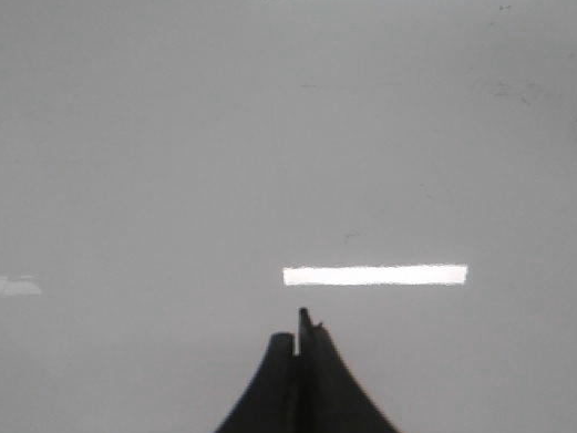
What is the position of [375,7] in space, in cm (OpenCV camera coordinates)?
(5.7, -13.7, 36.0)

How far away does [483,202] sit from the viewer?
0.335 metres

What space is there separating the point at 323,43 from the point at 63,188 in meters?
0.194

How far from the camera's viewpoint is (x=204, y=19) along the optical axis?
36.7 cm

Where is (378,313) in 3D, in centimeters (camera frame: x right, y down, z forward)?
(5.4, 5.9, 32.8)

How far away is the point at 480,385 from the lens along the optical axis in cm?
31.7

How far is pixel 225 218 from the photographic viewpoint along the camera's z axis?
13.56 inches

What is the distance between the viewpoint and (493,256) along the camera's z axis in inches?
12.95

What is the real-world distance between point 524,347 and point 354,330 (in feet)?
0.323

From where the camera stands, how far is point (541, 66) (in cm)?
34.7

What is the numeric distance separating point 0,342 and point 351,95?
27.0 cm

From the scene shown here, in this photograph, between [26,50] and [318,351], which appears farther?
[26,50]

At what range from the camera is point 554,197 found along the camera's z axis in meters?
0.333

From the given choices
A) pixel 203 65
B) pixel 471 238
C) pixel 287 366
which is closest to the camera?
pixel 287 366

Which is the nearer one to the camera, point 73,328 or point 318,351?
point 318,351

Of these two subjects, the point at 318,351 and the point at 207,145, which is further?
the point at 207,145

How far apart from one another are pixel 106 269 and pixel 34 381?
0.079 metres

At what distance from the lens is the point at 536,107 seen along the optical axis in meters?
0.343

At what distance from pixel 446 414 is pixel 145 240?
0.687ft

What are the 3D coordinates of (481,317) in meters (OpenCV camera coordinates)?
(0.114, 0.060, 0.323)

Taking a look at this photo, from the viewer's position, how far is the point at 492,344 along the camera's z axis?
0.320 m

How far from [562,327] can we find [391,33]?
20.9cm

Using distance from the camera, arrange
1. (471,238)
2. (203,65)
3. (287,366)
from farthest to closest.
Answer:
(203,65), (471,238), (287,366)
